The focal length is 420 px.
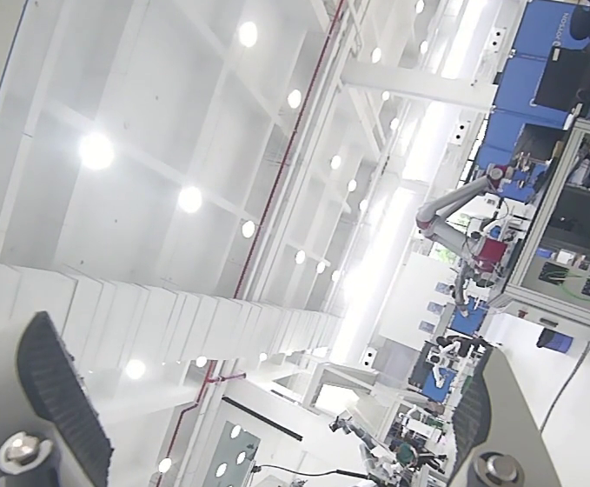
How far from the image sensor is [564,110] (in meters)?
3.035

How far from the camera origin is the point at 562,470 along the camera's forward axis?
2.814 m

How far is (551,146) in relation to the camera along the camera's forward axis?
11.154 ft

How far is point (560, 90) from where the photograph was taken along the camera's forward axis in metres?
2.974

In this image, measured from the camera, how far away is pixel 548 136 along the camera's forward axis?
11.204 feet
